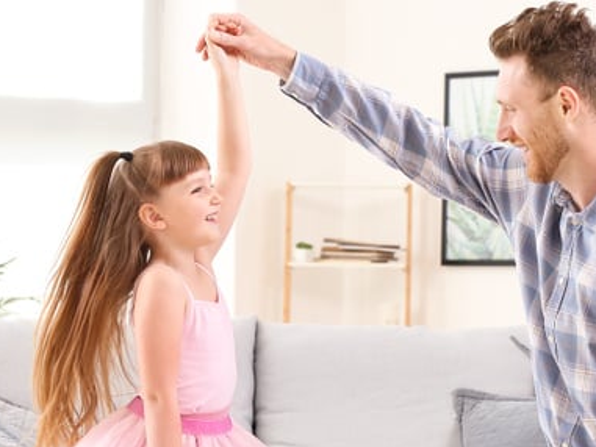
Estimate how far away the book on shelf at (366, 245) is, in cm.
728.5
